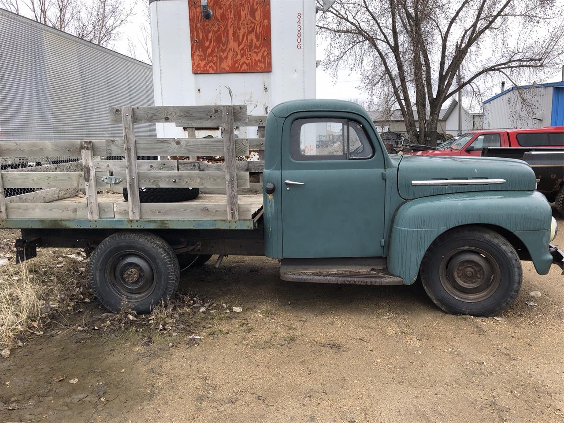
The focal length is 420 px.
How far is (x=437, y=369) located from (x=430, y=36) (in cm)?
1630

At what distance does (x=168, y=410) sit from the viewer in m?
2.73

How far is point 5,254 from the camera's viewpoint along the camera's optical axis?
236 inches

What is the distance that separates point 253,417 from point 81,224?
246cm

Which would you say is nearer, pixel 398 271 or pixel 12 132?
pixel 398 271

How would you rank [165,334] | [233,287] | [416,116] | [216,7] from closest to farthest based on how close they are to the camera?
[165,334]
[233,287]
[216,7]
[416,116]

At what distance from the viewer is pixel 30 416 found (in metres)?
2.70

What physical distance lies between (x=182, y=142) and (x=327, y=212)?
4.88 ft

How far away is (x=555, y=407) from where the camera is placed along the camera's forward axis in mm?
2705

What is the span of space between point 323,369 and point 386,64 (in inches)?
645

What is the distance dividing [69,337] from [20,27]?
6.27 metres

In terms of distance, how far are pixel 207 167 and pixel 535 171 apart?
23.0ft

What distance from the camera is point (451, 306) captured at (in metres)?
3.98

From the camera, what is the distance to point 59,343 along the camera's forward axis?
3.63 m

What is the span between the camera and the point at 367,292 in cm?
468

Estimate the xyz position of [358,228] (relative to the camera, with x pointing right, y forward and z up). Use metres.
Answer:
(0.73, 3.97, -0.16)

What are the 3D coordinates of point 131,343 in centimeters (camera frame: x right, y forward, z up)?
(-129, 360, -113)

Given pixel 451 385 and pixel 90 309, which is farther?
pixel 90 309

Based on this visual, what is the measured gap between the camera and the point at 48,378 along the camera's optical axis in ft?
10.2

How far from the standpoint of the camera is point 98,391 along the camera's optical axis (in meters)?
2.95

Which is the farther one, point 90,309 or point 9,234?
point 9,234

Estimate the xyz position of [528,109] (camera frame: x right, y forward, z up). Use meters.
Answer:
(10.28, 17.52, 4.27)

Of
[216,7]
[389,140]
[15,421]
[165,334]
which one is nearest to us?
[15,421]
